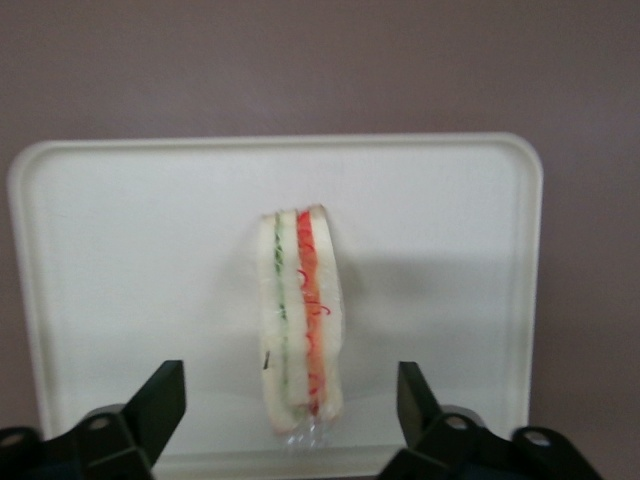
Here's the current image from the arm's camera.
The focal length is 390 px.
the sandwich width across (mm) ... 50
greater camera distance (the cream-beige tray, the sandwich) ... cream-beige tray
